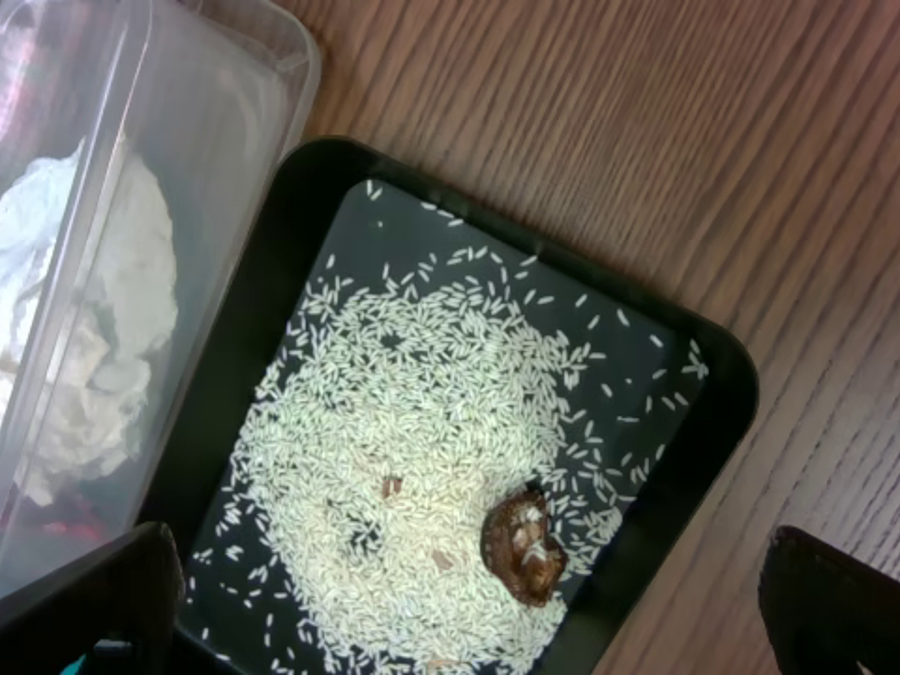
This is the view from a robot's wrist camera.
Camera frame vertical offset sign from the gripper's centerline for the black tray located at (332, 169)	up
viewer distance to the black tray located at (332, 169)	24.1 centimeters
